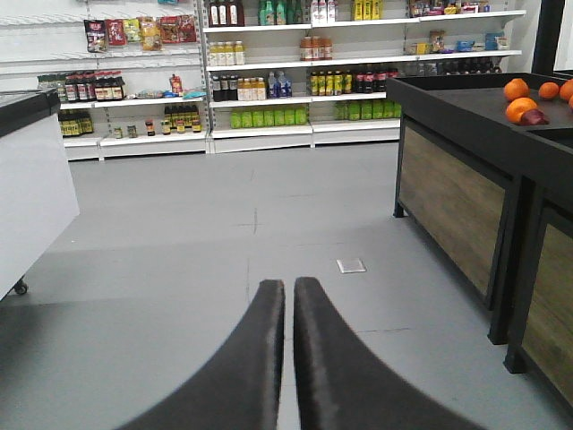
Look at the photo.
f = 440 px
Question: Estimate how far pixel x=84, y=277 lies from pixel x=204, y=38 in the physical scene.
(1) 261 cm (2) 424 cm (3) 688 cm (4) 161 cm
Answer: 1

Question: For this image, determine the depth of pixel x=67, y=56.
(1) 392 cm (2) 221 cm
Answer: 1

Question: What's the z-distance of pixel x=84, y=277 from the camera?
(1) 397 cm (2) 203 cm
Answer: 2

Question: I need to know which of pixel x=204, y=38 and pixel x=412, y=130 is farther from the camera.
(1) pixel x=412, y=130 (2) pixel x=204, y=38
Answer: 2

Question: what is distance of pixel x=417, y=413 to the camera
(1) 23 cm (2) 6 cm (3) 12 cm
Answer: 2

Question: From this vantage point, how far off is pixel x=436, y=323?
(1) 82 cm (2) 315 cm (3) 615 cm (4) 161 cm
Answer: 4

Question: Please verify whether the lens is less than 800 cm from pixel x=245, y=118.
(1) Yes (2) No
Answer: 1

